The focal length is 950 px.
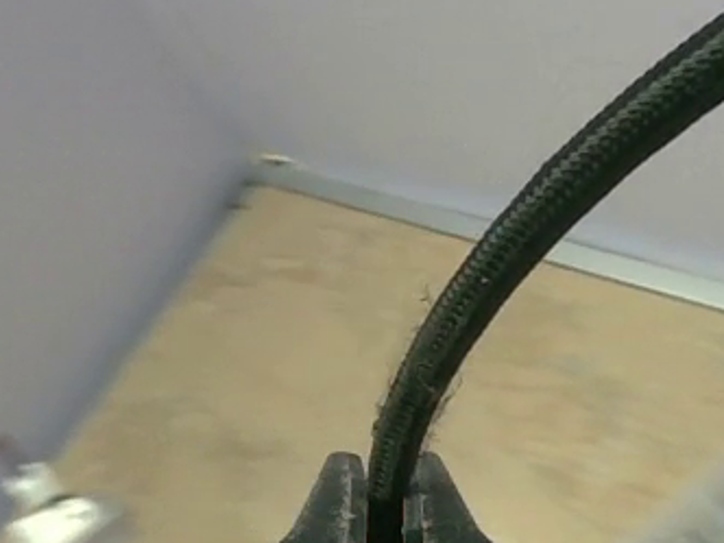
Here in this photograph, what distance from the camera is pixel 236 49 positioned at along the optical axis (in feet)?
2.752

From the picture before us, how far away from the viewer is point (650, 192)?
65.2cm

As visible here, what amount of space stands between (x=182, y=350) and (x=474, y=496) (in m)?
0.330

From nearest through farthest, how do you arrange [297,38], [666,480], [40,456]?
1. [666,480]
2. [297,38]
3. [40,456]

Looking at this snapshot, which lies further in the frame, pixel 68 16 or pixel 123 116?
pixel 123 116

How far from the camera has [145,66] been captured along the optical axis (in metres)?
0.883

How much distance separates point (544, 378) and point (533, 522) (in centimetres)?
11.3

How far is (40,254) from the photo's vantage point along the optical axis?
33.14 inches

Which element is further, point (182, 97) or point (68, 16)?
point (182, 97)

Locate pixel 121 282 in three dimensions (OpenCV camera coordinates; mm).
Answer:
(-228, 12, 913)

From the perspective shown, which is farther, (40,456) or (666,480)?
(40,456)

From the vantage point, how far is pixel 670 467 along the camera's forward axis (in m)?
0.619

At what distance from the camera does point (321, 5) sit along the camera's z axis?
27.98 inches

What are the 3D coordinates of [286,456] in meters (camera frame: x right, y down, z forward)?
(-0.060, 0.149, 0.749)

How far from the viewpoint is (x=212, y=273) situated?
91.1 cm

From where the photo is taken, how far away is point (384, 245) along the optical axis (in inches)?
33.16

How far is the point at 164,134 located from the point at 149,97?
3.9 centimetres

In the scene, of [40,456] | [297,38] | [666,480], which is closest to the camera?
[666,480]

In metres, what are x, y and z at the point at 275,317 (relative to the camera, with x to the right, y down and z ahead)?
(-0.076, 0.042, 0.844)

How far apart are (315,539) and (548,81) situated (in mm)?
559

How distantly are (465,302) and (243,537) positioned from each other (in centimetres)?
65.7

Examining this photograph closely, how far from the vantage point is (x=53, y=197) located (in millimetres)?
840

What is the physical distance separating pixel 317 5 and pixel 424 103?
105 millimetres
